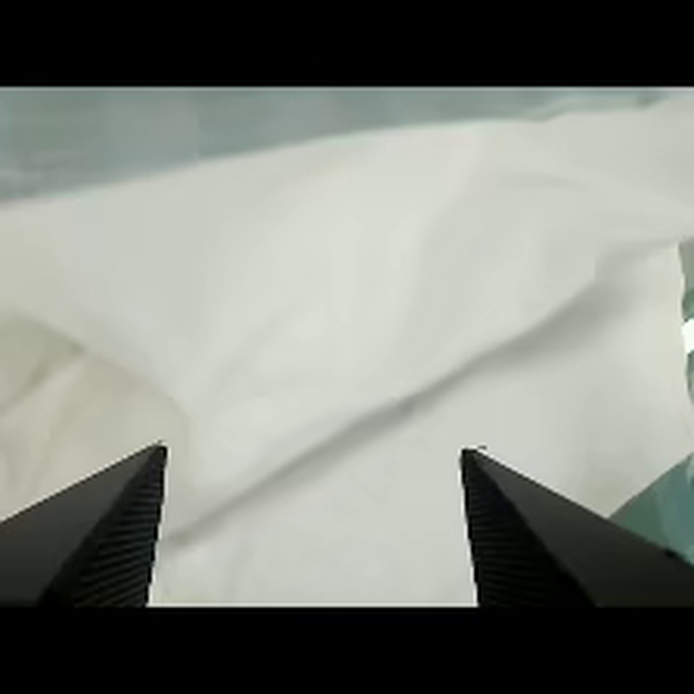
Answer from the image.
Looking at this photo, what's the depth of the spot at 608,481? Close to 560 mm.
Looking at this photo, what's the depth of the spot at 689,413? Close to 640 mm.
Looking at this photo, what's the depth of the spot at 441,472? Close to 433 mm.
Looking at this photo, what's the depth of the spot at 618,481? Close to 569 mm.
